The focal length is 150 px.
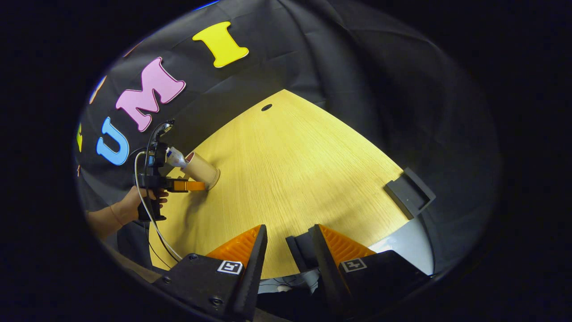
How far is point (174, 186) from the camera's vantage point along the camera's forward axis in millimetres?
275

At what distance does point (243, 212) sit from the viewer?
0.28 metres

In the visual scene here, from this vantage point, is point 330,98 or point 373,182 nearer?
point 373,182

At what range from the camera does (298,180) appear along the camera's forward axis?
0.27 meters

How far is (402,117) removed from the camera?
0.37 meters

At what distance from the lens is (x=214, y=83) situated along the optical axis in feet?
1.61

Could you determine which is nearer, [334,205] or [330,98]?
[334,205]

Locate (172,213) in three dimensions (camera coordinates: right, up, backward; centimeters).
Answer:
(-46.7, -22.5, -41.6)

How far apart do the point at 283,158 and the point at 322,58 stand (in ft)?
1.81

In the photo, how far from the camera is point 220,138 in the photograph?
591 millimetres

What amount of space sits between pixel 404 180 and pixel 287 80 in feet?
2.31

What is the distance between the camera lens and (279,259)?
18.2 cm

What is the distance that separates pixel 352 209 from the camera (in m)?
0.18

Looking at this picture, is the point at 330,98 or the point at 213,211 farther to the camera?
the point at 330,98

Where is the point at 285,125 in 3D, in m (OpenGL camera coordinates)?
(-0.001, 0.132, -0.407)

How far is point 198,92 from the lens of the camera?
1.588ft

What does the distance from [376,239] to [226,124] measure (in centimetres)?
77.0

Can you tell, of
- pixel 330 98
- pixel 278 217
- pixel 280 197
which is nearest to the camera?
pixel 278 217

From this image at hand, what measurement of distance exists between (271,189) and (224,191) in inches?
5.90

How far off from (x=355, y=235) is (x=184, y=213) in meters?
0.50

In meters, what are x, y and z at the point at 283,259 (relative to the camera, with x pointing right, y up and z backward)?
(-0.005, -0.167, -0.180)

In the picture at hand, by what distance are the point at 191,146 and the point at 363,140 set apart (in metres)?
0.82

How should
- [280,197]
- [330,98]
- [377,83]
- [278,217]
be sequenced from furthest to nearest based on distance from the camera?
[330,98], [377,83], [280,197], [278,217]
